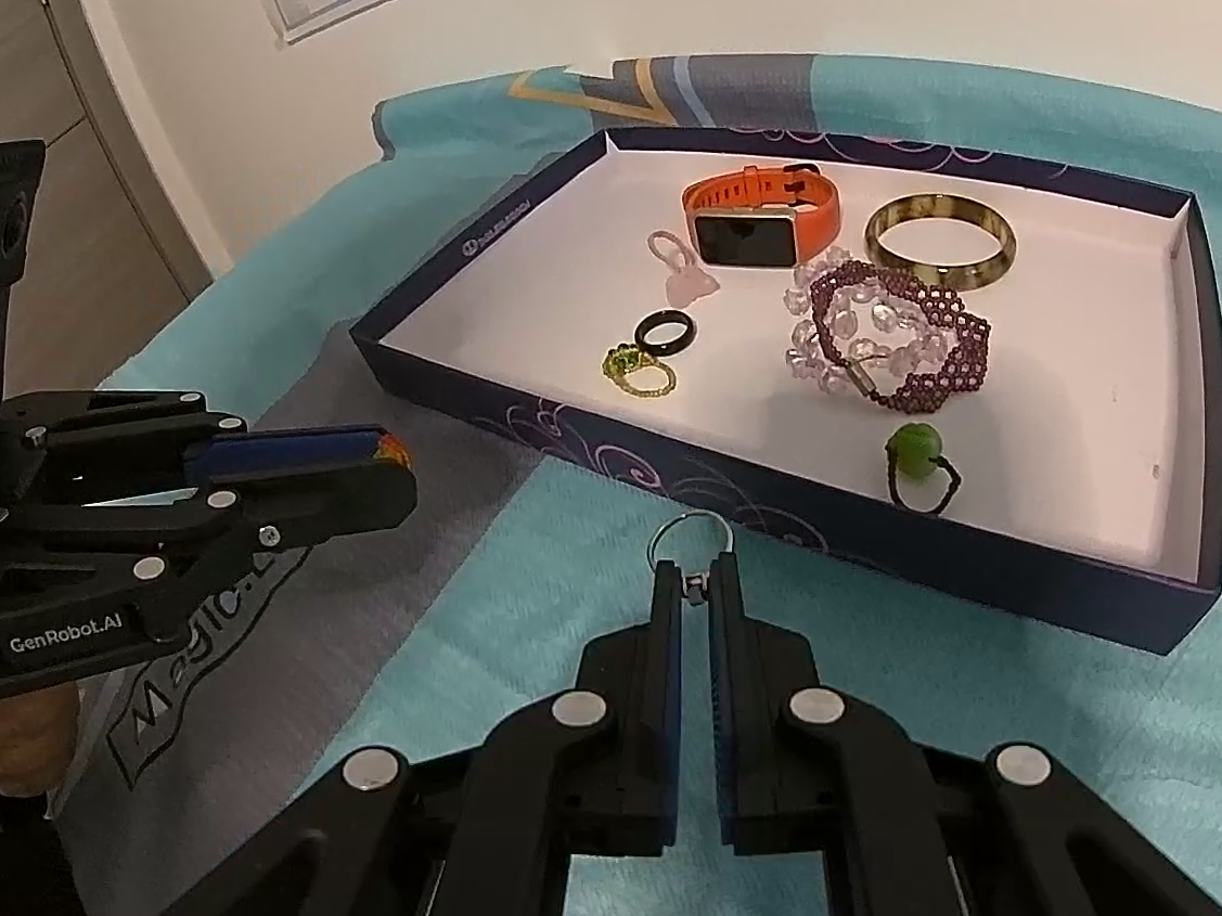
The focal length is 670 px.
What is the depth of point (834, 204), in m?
0.259
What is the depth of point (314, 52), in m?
0.565
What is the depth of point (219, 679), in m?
0.174
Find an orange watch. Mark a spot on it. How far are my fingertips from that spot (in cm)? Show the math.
Where the fingertips would meet: pixel (694, 599), depth ≈ 12.9 cm
Orange watch: pixel (760, 216), depth ≈ 24.8 cm
Ahead = object depth − fingertip depth = 24.8 − 12.9 = 11.9 cm
Right of the fingertips ≈ 2.7 cm
Down from the fingertips ≈ -11.4 cm
Distance = √(ahead² + right² + down²) = √(11.9² + 2.7² + (-11.4)²) = 16.7 cm
